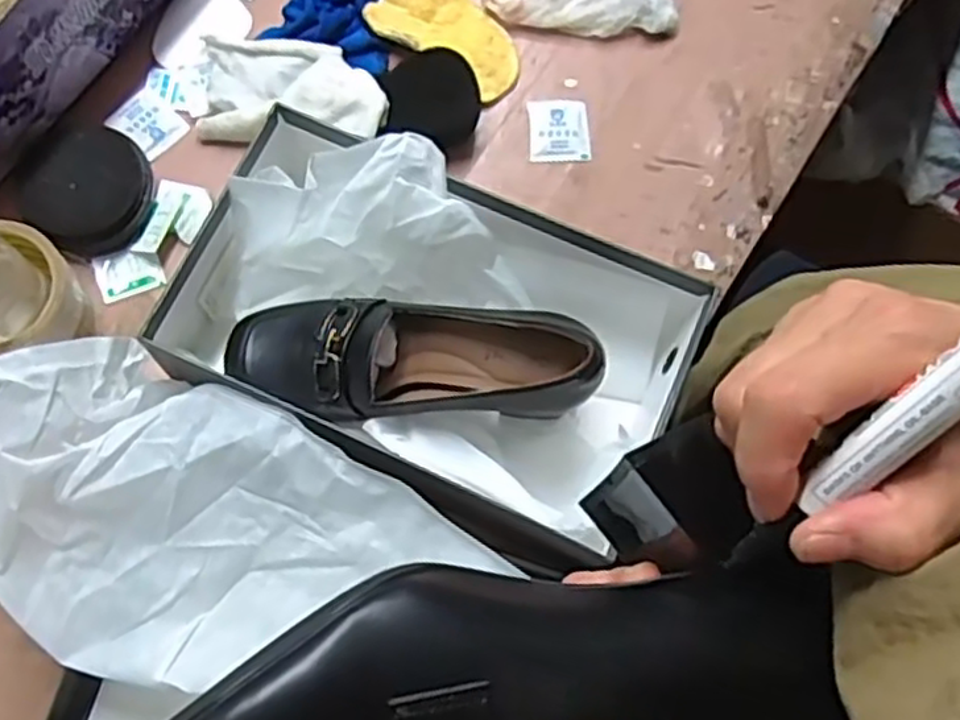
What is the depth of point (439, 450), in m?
0.481
